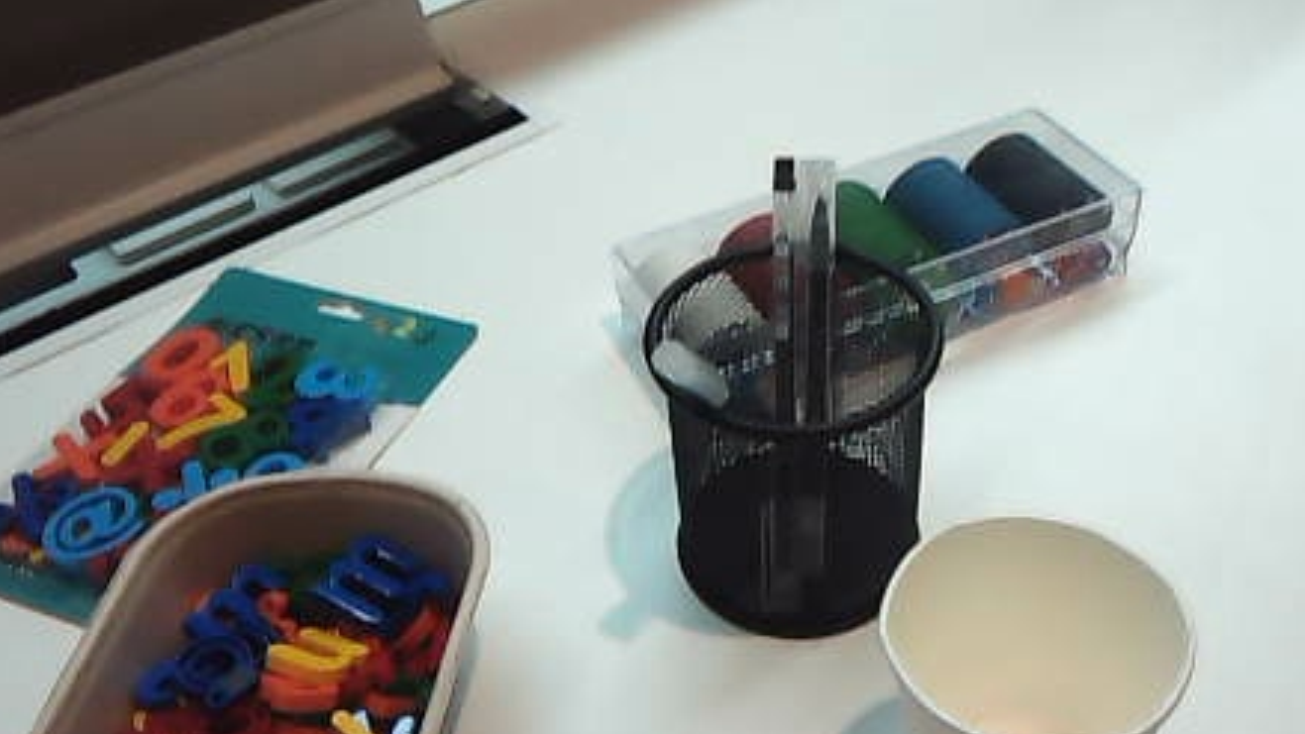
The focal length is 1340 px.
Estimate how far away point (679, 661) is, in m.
0.43
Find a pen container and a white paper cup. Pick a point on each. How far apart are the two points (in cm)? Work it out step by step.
Pen container: at (795, 503), depth ≈ 40.2 cm
White paper cup: at (1038, 643), depth ≈ 38.0 cm
Offset across the image ≈ 7.6 cm
Depth offset = 40.2 − 38.0 = 2.2 cm
Total distance = √(offset across the image² + depth offset²) = √(7.6² + 2.2²) = 7.9 cm
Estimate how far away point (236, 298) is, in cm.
59.0
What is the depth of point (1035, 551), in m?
0.36
